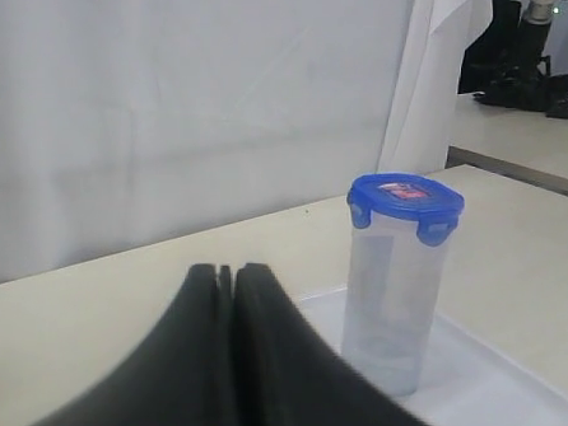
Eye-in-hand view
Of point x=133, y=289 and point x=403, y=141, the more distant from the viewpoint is point x=403, y=141.
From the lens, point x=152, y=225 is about 782 mm away.
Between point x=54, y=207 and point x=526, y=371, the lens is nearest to point x=526, y=371.
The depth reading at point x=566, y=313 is 696 mm.
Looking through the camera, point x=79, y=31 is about 635 mm away.
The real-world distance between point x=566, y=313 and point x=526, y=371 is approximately 149 mm.
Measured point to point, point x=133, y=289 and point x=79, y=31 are 281 mm apart.
